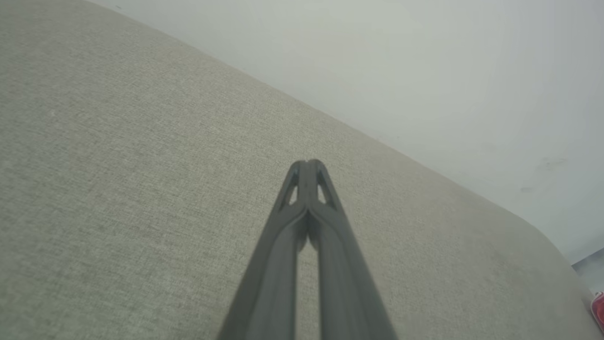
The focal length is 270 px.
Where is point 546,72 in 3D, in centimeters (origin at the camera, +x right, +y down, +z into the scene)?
(54.6, -21.7, 55.0)

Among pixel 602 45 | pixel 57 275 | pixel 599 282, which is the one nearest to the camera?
pixel 57 275

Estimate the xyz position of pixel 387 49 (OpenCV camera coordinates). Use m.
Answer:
(0.179, -0.253, 0.548)

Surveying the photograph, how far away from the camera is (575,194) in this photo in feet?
2.491

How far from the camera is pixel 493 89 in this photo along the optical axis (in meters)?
0.583

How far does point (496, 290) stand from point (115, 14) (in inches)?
25.00

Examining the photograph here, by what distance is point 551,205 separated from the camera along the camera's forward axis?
792 millimetres

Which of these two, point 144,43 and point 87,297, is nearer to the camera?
point 87,297

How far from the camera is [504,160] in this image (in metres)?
0.700

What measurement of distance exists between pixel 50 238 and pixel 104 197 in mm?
37

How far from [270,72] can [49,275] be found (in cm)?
52.5

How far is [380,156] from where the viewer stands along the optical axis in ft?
1.393

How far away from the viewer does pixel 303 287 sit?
0.687ft

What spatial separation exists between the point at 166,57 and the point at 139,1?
1.006 feet

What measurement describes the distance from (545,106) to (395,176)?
1.678ft

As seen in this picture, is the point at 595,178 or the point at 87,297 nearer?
the point at 87,297

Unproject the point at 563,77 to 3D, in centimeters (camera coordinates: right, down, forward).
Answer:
(59.1, -20.8, 55.4)

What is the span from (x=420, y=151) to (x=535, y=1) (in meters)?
0.389

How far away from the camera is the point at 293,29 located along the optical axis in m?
0.537

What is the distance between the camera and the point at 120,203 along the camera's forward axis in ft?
0.629

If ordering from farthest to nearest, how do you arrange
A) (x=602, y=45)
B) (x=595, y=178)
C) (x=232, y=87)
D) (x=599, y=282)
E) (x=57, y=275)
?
(x=599, y=282) → (x=595, y=178) → (x=602, y=45) → (x=232, y=87) → (x=57, y=275)

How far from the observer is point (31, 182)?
0.175 metres
